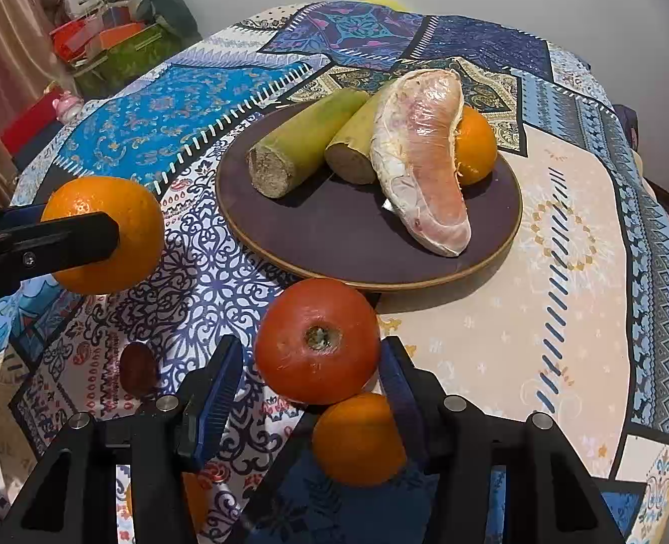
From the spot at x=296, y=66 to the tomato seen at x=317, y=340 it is 13.2 inches.
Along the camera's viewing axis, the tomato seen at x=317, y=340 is 3.9 inches out.
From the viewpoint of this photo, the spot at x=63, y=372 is 5.0 inches away.
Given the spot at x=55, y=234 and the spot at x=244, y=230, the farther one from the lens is the spot at x=244, y=230.
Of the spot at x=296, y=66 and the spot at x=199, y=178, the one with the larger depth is the spot at x=296, y=66.
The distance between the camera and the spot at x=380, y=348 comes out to 4.3 inches.
